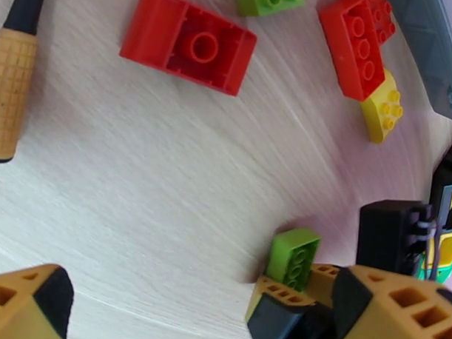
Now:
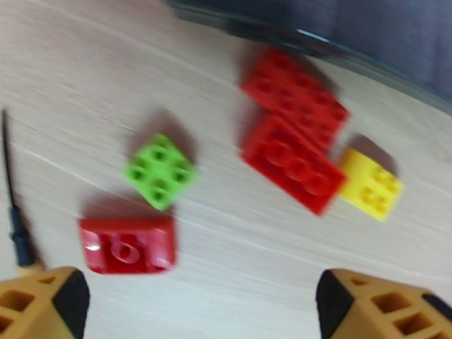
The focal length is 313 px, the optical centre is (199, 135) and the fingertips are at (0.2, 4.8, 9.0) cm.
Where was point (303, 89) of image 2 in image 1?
out of view
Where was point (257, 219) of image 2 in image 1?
[306, 86]
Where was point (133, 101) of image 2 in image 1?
out of view
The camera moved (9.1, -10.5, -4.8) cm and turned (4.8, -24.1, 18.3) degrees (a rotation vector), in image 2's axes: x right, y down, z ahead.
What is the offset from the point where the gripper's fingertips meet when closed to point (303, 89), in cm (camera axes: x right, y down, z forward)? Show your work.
Same point in image 1: out of view, so can't triangulate
Estimated depth ≈ 17.0 cm
Right of the camera ≈ 6.0 cm
Down from the camera ≈ -2.7 cm
From the fingertips = (right, down, depth) − fingertips = (6.0, -2.7, 17.0) − (0.2, 4.8, 9.0) = (5.8, -7.5, 8.0) cm
Between the fingers? no
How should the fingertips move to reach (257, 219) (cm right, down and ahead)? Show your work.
Same point in image 1: (306, 86)
Lens distortion: small
With the camera's turn undone = (306, 86) rotated by (-4.8, 24.1, -18.3) degrees = (459, 40)
Disparity in x = 459 − 257 = 202 px
Pixels from centre = 459 − 199 = 260 px
Depth = (focal length × move right − pixels from centre × move ahead) ÷ disparity = (313 × 9.1 − 260 × (-4.8)) ÷ 202 = (2848.3 − (-1248)) ÷ 202 = 4096.3 ÷ 202 = 20.3 cm
Right of the camera ≈ 3.9 cm
Down from the camera ≈ 5.6 cm
From the fingertips = (right, down, depth) − fingertips = (3.9, 5.6, 20.3) − (0.2, 4.8, 9.0) = (3.7, 0.8, 11.3) cm
Between the fingers? no
